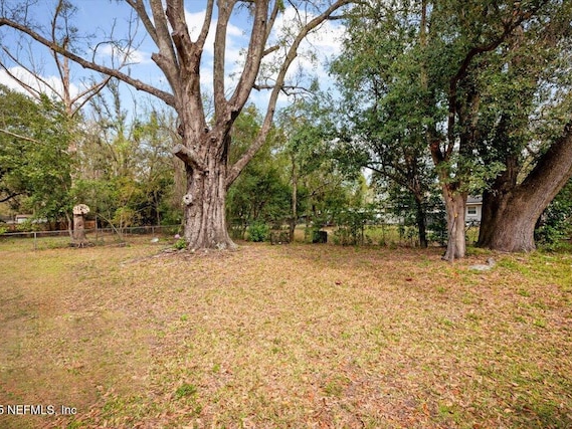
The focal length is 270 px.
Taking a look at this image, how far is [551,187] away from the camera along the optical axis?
20.6 ft

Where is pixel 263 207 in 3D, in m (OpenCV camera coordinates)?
(-1.09, -0.34, 13.36)

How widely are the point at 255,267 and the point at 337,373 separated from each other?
3874 mm

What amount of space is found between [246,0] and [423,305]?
9.62m

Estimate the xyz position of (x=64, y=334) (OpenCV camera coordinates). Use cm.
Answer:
(-273, 148, 334)

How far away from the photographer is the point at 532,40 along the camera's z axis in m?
4.79

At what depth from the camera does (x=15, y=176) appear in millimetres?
11271

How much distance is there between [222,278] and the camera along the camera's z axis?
17.8 ft

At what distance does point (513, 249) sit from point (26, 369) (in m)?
9.21

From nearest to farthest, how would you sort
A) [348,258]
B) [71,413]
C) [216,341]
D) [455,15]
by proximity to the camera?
[71,413]
[216,341]
[455,15]
[348,258]

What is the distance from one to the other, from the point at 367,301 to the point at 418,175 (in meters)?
5.82

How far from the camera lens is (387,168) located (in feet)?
28.2

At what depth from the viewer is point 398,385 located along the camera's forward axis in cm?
232

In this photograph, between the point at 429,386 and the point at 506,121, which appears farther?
the point at 506,121

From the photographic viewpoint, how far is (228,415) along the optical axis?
203 cm

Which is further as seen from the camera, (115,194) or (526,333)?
(115,194)

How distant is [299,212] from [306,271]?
700 cm

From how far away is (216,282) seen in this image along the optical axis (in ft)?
17.0

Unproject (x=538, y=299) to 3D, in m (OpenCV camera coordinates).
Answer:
(3.87, 1.31, 4.11)

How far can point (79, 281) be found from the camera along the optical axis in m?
5.62

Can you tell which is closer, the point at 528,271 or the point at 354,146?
the point at 528,271

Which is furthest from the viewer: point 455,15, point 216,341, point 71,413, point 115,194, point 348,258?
point 115,194

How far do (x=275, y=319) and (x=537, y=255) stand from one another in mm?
6597
